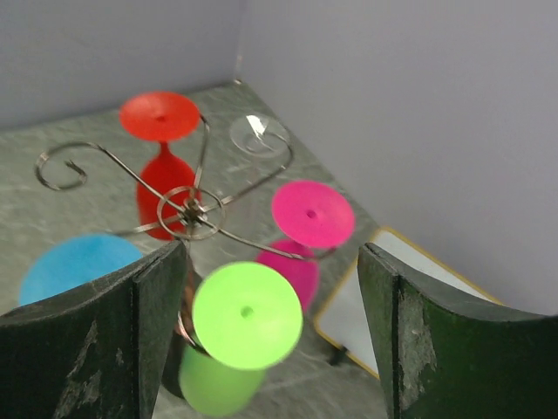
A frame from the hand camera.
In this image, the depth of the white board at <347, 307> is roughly 562 mm.
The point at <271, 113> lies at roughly 926 mm from the camera.
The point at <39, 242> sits 571 mm from the camera.
